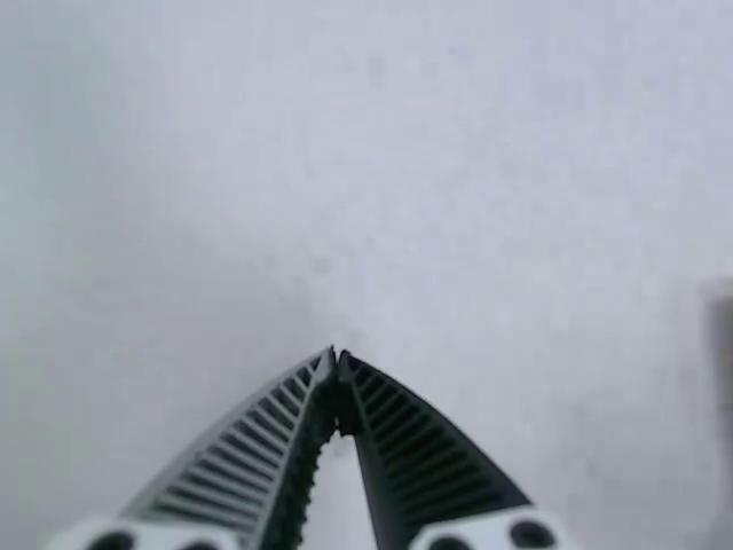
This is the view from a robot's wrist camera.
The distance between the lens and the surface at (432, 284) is 153 millimetres.
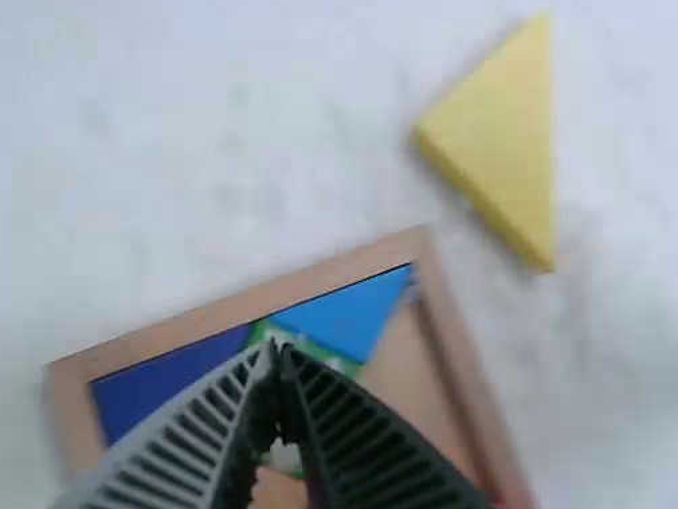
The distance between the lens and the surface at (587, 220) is 225 millimetres.
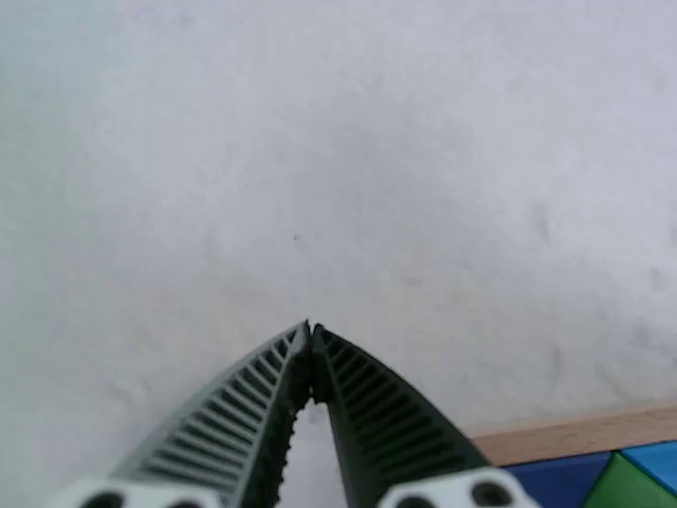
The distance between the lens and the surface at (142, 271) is 145 millimetres.
